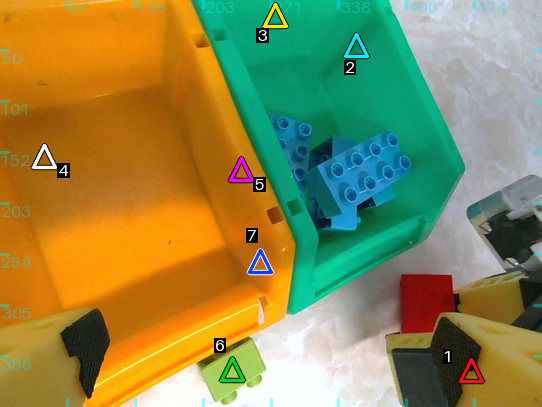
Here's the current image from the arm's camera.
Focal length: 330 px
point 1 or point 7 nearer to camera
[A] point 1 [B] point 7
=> [A] point 1
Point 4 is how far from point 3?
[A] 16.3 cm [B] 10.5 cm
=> [A] 16.3 cm
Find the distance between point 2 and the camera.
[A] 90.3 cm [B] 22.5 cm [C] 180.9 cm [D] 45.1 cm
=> [B] 22.5 cm
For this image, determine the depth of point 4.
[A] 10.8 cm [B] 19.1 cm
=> [B] 19.1 cm
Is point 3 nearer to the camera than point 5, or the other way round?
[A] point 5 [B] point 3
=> [A] point 5
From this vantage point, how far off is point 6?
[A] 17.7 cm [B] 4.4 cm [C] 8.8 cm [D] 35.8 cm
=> [A] 17.7 cm
